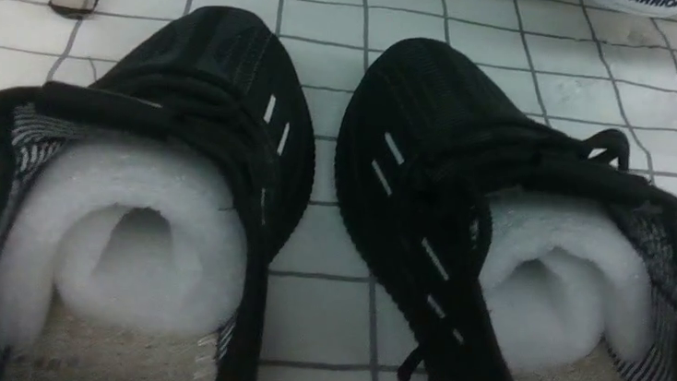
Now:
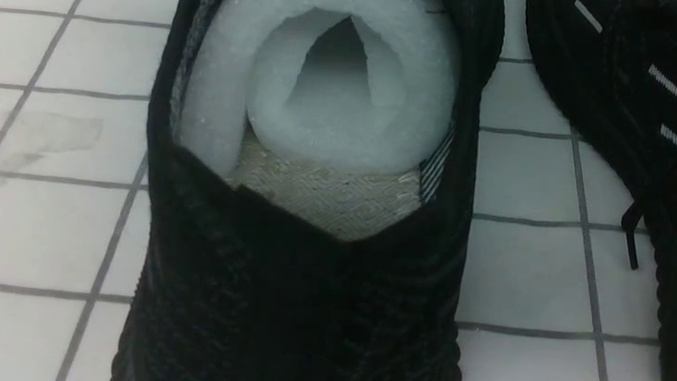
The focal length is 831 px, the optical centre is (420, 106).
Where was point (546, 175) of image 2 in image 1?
[343, 320]
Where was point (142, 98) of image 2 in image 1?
out of view
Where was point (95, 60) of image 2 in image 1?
out of view
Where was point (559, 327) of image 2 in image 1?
out of view
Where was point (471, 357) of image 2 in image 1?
out of view
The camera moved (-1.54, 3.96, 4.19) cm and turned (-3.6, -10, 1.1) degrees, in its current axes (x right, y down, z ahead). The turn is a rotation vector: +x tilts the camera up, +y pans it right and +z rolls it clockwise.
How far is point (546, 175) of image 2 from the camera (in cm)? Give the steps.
Match in image 1: (343, 320)
Lens distortion: small
With the camera's turn undone = (343, 320) rotated by (3.6, 10, -1.1) degrees = (492, 265)
Disparity in y = 265 - 175 = 90 px
Pixels from centre = 265 - 106 = 159 px
Depth = (focal length * move down - pixels from centre * move ahead) / disparity = (831 * 3.96 - 159 * 4.19) / 90 = (3290.76 - 666.21) / 90 = 2624.55 / 90 = 29.2 cm
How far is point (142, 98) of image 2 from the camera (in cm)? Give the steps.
Match in image 1: out of view, so can't triangulate
Depth ≈ 30.6 cm
